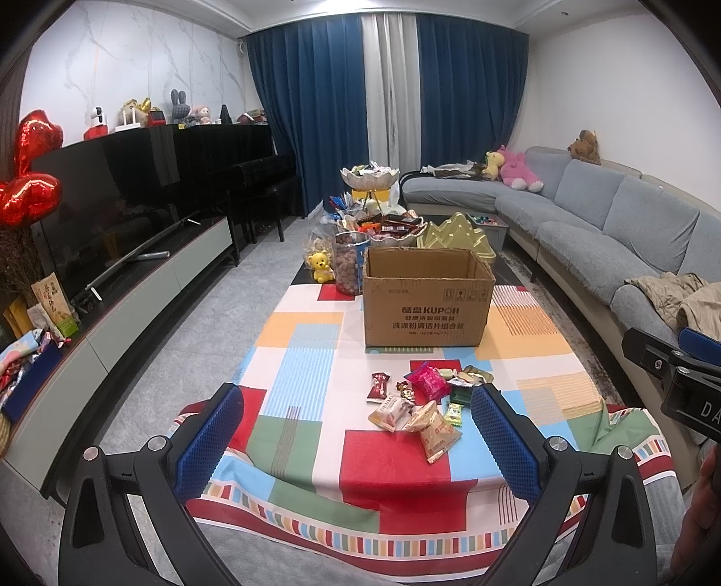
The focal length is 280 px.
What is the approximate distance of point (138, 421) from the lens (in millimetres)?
798

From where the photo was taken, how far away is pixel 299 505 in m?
0.28

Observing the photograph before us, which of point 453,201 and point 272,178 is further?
point 272,178

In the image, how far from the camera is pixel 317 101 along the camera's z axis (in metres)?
2.23

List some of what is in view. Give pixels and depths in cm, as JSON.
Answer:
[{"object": "table", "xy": [397, 455], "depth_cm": 34.8}, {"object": "open cardboard box", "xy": [426, 298], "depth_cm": 46.0}]

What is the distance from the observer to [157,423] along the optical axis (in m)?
0.81

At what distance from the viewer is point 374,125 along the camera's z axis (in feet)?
7.76

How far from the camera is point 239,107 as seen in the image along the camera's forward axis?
2.24 meters

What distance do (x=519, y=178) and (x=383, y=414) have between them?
250.0 centimetres

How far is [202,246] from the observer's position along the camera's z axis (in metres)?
1.47

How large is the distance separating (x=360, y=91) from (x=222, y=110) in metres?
1.36

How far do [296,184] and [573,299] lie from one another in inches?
100.35

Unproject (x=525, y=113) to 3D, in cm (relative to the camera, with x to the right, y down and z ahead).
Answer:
(187.1, -215.2, 209.9)

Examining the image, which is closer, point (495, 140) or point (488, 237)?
point (488, 237)

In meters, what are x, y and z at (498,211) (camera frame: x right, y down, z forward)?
(1.079, -0.724, 1.836)

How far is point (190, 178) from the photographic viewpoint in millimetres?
1577

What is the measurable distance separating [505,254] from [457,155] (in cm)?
137.1

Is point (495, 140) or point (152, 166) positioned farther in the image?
point (495, 140)
